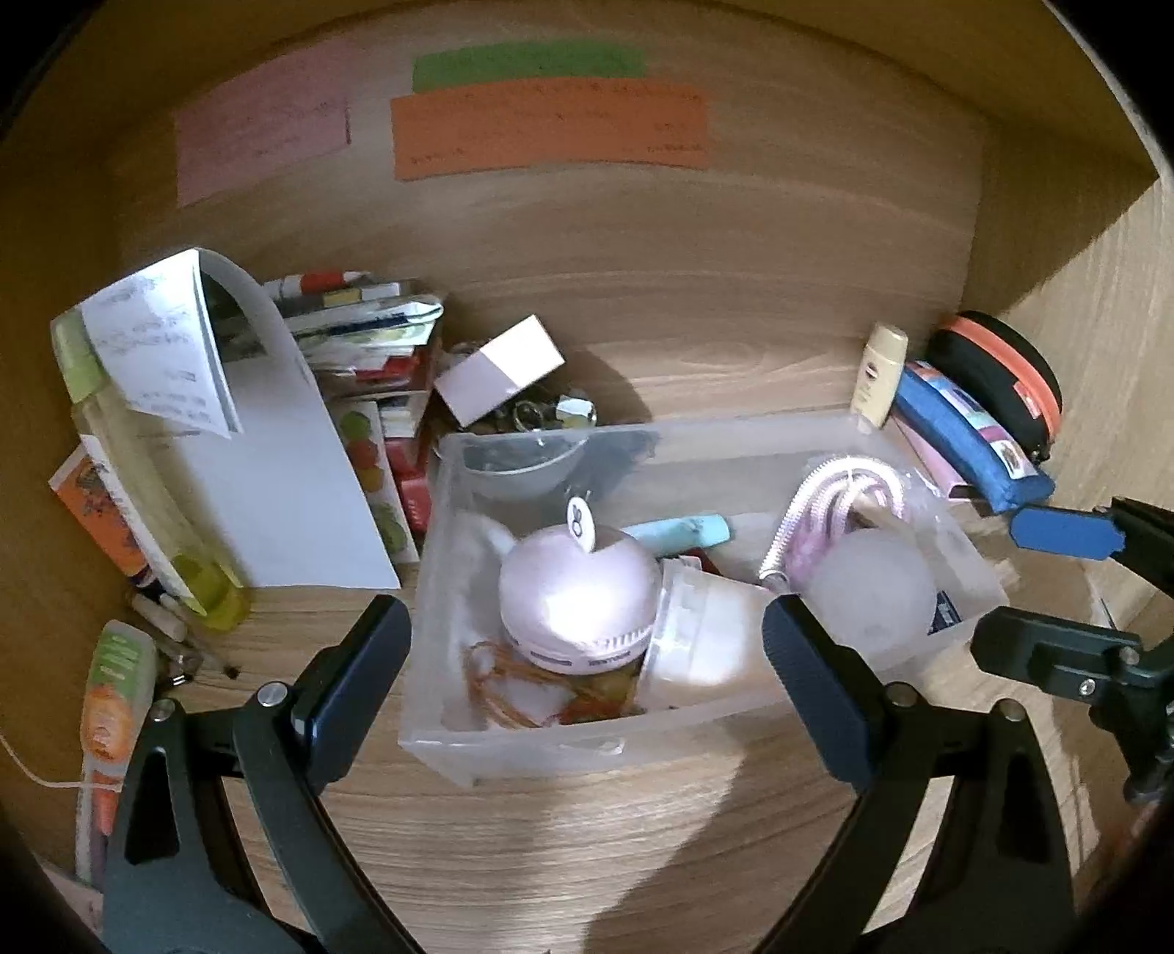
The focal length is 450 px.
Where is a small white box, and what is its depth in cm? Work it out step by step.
Pixel: (497, 370)
Endpoints: (446, 405), (549, 337)
Size in the image = √((549 − 446)² + (405 − 337)²) = 123 px
Physical size ≈ 7.2 cm
Depth = focal length × physical size ÷ size in the image = 450 × 7.2 ÷ 123 = 26.3 cm
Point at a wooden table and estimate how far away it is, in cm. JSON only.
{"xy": [587, 843], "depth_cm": 14.3}
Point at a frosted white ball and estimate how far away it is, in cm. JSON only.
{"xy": [874, 594], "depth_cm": 15.8}
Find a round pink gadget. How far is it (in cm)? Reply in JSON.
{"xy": [579, 594], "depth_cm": 14.5}
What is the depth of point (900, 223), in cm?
28.1
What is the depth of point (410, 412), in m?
0.22
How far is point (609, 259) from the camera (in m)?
0.29
